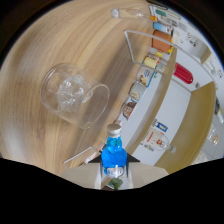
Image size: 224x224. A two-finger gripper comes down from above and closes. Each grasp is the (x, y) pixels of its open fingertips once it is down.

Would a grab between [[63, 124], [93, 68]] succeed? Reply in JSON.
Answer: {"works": true}

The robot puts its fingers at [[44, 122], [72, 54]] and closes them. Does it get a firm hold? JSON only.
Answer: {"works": false, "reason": "slips"}

